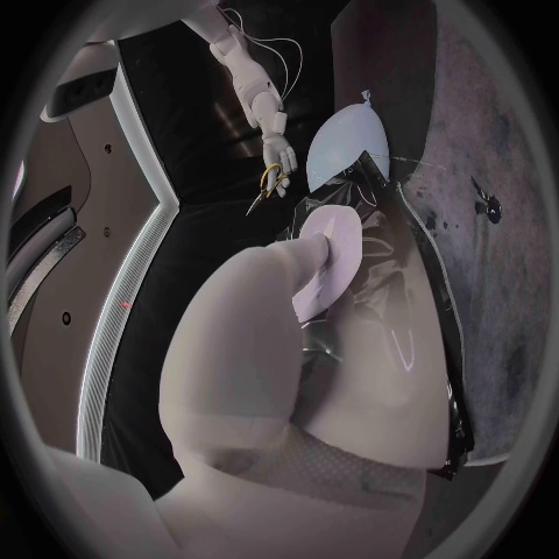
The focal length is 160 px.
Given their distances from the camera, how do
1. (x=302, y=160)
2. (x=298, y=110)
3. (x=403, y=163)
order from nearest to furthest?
1. (x=403, y=163)
2. (x=298, y=110)
3. (x=302, y=160)

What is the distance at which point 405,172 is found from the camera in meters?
0.204

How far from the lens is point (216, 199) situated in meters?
1.344

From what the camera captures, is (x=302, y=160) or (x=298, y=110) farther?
(x=302, y=160)

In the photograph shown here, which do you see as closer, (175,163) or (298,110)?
(298,110)

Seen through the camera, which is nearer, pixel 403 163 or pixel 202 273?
pixel 403 163

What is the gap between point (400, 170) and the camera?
219 millimetres

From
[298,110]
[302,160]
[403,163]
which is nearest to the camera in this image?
[403,163]

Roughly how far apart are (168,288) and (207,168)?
0.949m

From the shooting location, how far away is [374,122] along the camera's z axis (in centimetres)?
20.7

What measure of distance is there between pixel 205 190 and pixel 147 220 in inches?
24.99

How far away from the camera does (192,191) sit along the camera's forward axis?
4.684 feet

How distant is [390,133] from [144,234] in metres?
1.760

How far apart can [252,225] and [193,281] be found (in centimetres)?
50.8

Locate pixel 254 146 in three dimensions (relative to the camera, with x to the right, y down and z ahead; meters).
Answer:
(-0.228, -0.901, 1.126)

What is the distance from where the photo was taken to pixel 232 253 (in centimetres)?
99.9

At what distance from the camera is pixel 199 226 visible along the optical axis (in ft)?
4.057

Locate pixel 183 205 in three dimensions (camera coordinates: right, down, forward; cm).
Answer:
(-111.6, -68.5, 151.4)

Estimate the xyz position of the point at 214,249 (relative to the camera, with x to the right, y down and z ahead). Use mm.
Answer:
(-475, -177, 1056)

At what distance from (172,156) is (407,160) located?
181.3cm

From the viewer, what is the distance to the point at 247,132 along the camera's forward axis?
3.409 feet

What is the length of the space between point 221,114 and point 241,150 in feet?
0.998

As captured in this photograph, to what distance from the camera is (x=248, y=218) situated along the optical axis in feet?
3.655
